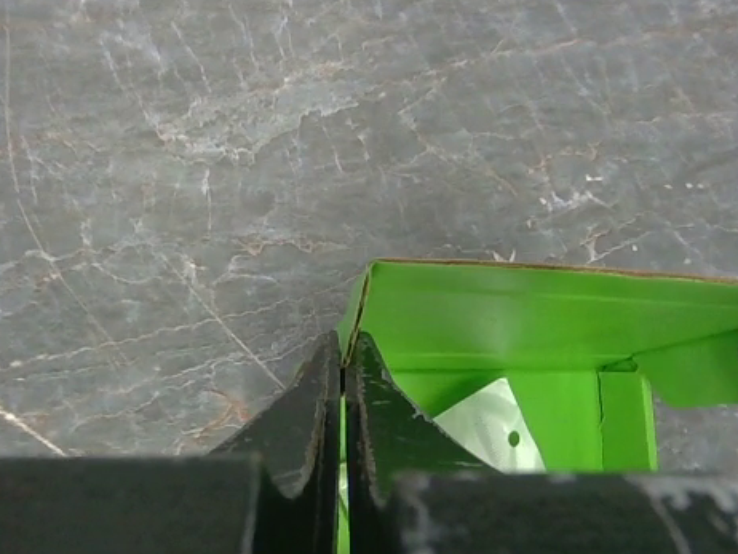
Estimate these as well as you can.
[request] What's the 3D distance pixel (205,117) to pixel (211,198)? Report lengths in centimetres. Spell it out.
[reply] Four centimetres
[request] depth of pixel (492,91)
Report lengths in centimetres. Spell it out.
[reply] Thirty-three centimetres
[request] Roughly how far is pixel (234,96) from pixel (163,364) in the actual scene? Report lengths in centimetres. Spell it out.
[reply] Thirteen centimetres
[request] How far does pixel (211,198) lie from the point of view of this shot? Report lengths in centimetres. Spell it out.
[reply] Twenty-eight centimetres
